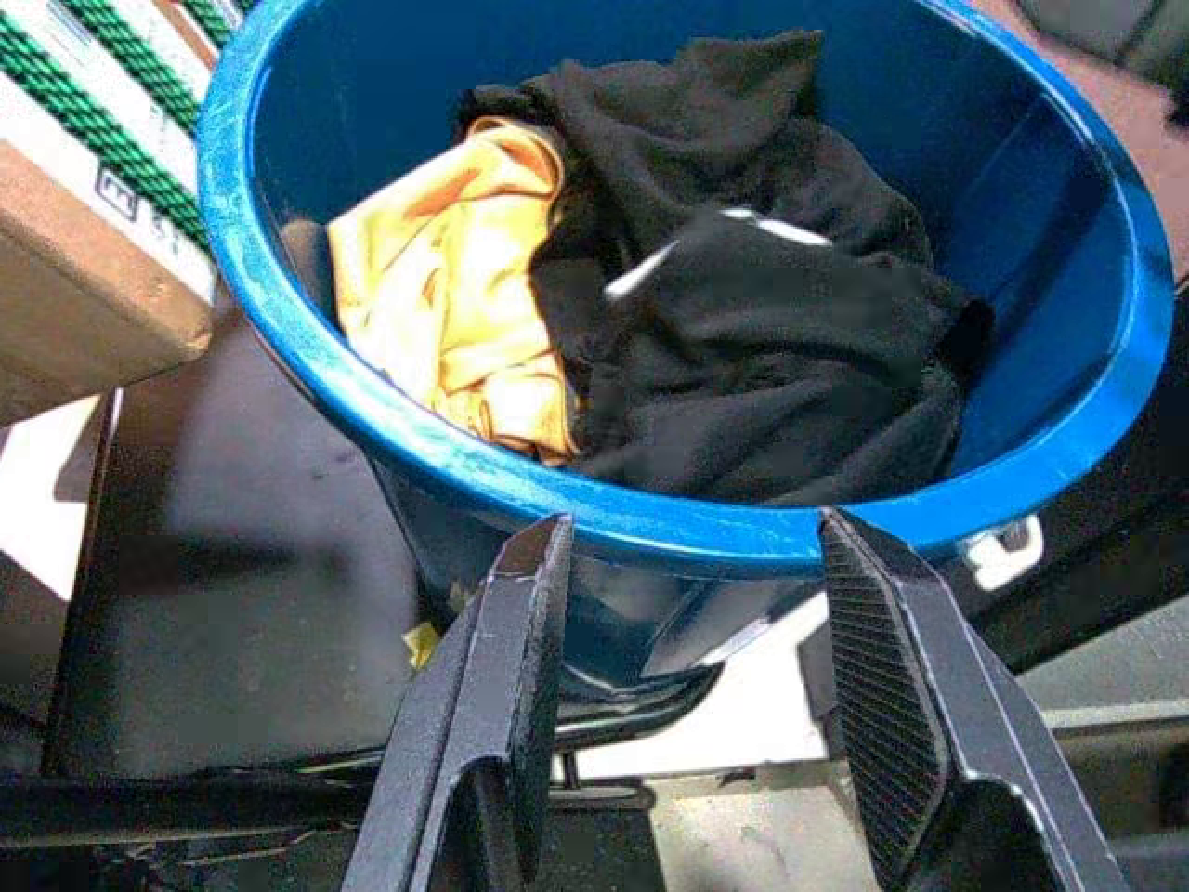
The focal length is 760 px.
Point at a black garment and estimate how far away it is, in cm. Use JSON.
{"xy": [766, 370], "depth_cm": 26.1}
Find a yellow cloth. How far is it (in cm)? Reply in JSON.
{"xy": [435, 301], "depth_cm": 29.0}
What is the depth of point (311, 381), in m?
0.17
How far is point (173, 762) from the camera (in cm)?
38.4
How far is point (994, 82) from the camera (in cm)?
32.2
